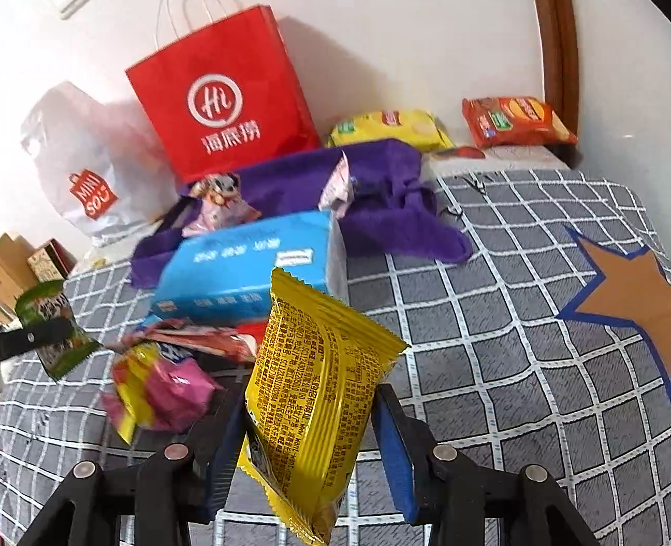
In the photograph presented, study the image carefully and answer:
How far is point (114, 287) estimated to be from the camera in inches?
14.50

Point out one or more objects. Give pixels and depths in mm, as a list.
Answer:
- blue box (247,262): 232 mm
- yellow packet (315,396): 86 mm

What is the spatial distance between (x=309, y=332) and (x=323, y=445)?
34 millimetres

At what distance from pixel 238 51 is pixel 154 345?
0.385 meters

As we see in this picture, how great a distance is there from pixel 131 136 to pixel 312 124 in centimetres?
31.5

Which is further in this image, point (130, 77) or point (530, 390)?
point (130, 77)

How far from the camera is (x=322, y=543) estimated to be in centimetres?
7.8

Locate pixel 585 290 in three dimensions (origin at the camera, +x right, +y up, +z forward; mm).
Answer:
(210, -7, 207)

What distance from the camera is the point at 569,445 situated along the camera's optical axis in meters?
0.128

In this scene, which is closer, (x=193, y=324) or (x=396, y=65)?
(x=193, y=324)

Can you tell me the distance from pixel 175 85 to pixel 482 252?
1.493 feet

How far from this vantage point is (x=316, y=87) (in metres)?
0.485

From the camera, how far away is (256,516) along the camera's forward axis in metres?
0.145

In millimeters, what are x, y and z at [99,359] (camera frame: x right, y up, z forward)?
(-263, -89, 277)

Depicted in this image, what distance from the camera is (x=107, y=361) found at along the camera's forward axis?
27.0 cm

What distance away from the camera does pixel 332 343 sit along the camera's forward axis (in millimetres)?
90

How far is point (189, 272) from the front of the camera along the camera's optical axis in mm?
244

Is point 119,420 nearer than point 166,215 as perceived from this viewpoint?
Yes
